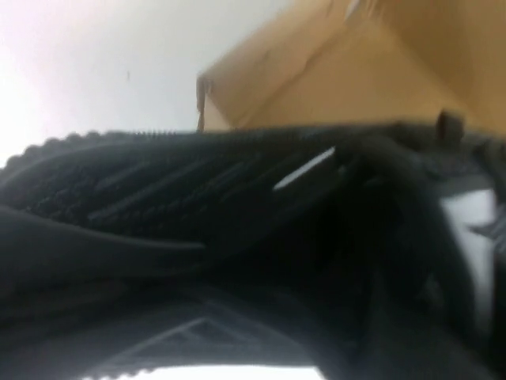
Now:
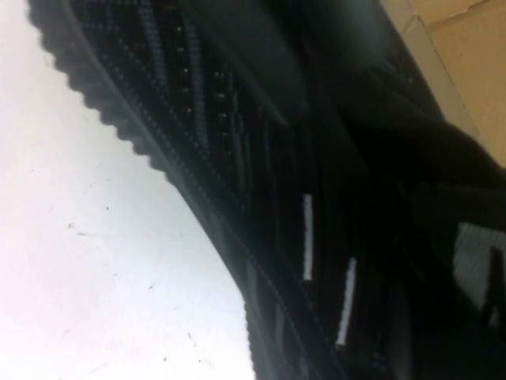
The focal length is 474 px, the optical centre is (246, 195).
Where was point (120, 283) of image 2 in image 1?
out of view
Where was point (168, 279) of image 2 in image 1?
out of view
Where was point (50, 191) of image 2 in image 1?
out of view
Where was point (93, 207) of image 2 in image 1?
out of view
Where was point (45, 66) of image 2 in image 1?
out of view
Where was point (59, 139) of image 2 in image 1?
out of view
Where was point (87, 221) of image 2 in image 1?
out of view
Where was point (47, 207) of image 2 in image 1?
out of view
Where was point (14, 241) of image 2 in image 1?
out of view
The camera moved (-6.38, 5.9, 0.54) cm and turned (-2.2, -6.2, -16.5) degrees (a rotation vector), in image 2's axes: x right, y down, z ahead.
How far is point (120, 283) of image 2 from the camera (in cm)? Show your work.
In image 1: out of view, so can't triangulate
Depth ~ 37.4 cm
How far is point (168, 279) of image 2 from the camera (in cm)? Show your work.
In image 1: out of view, so can't triangulate
Depth ~ 37.5 cm
